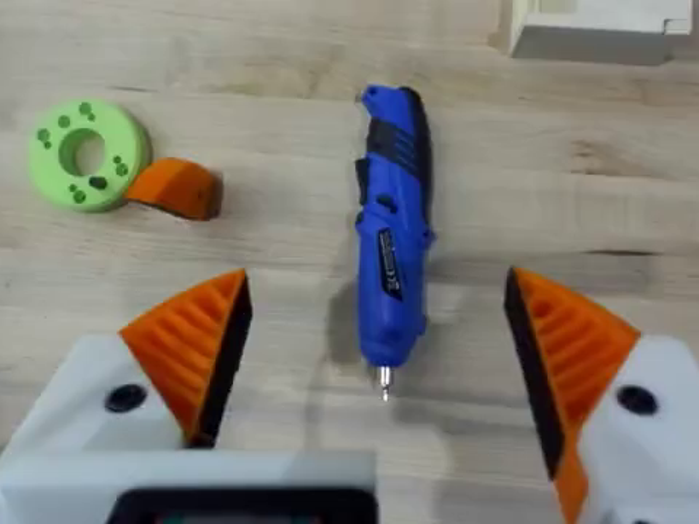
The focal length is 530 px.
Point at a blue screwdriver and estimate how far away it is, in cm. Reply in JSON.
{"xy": [395, 166], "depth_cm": 37.8}
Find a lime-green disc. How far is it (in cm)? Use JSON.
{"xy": [77, 121], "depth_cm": 41.0}
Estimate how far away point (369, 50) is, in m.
0.42
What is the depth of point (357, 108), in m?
0.42
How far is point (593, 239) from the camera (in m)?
0.41
